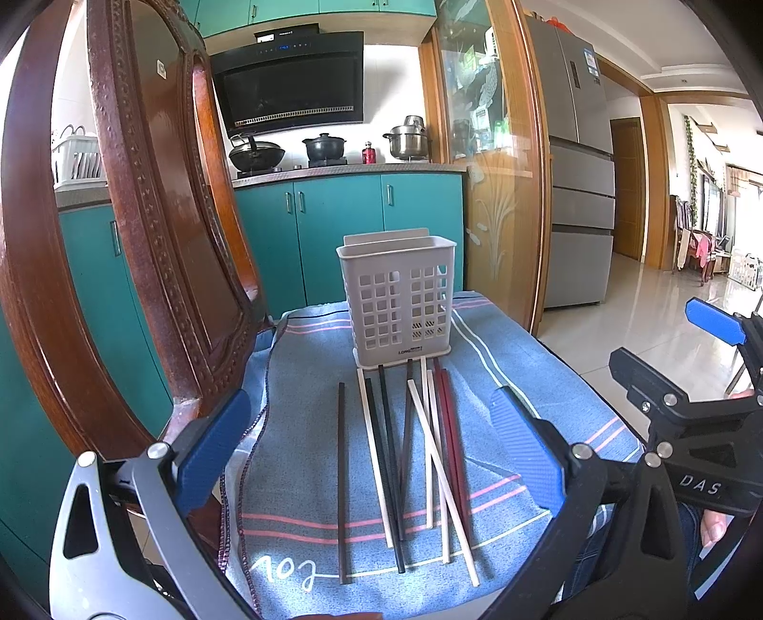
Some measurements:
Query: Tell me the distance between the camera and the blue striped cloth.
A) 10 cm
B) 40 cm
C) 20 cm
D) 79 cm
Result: C
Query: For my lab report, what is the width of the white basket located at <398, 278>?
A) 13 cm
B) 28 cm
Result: A
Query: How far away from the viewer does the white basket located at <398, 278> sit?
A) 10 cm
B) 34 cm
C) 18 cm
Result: B
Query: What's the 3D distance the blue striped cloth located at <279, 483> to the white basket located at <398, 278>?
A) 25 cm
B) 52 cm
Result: A
